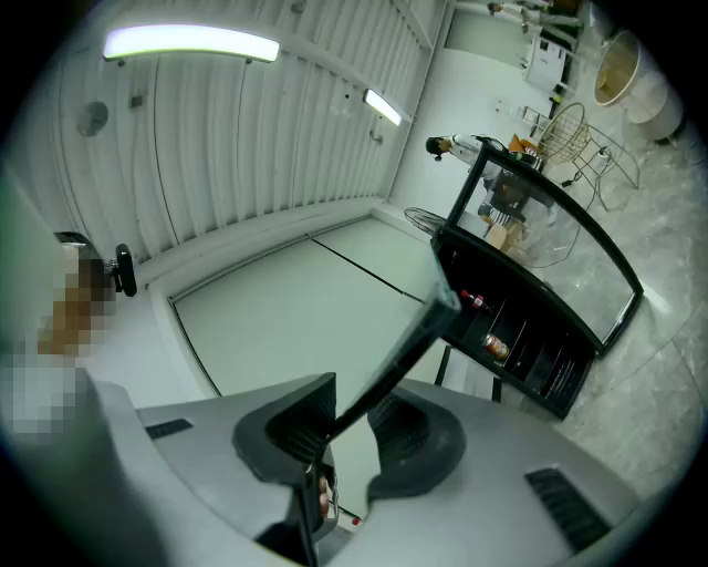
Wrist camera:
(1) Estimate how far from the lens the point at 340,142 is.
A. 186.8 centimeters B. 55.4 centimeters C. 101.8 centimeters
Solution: A. 186.8 centimeters
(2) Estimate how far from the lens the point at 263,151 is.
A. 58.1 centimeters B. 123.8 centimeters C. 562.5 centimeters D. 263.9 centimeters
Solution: B. 123.8 centimeters
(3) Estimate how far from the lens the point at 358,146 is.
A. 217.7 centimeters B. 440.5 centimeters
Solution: A. 217.7 centimeters
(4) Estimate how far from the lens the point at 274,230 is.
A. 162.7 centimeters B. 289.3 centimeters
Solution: A. 162.7 centimeters
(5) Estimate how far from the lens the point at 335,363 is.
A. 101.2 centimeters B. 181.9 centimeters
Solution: A. 101.2 centimeters
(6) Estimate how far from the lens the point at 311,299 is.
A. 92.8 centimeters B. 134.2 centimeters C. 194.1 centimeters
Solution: B. 134.2 centimeters
